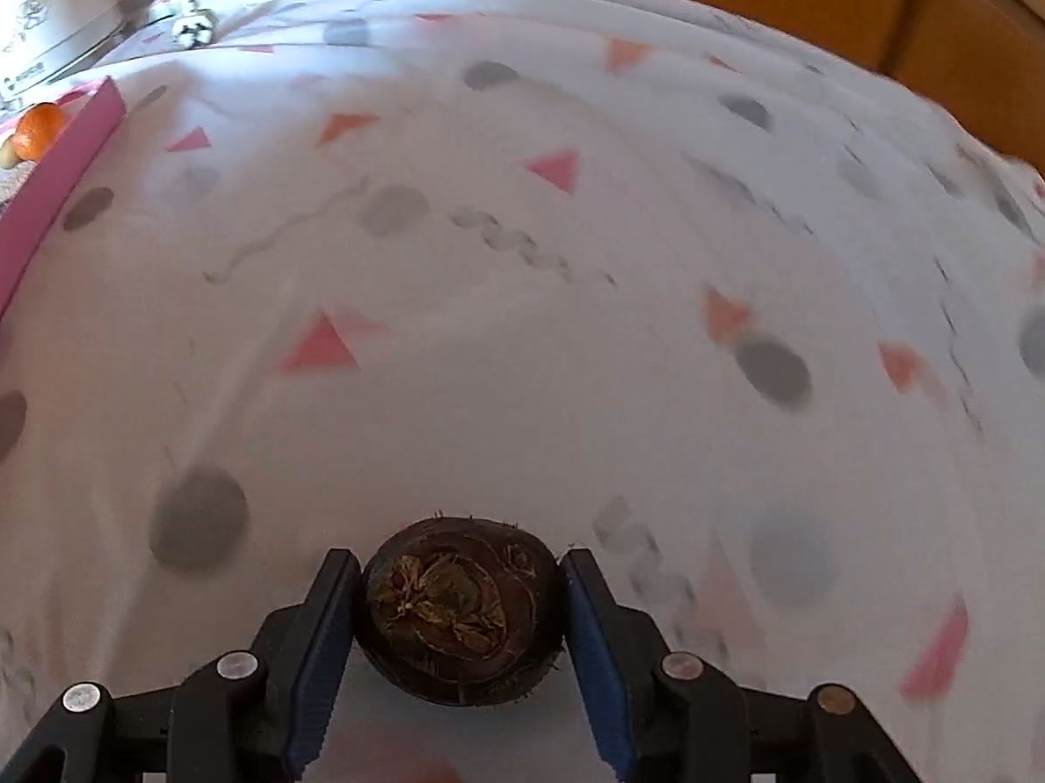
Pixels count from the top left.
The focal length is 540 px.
Set the gripper width for the dark round fruit at (461, 612): how wide is it? Use a full sentence.
The span of the dark round fruit at (461, 612) from edge to edge is 4.1 centimetres.
distance from camera to the dark round fruit at (461, 612)? Use a full sentence.
Relative to the camera, the dark round fruit at (461, 612) sits at a depth of 10.0 centimetres.
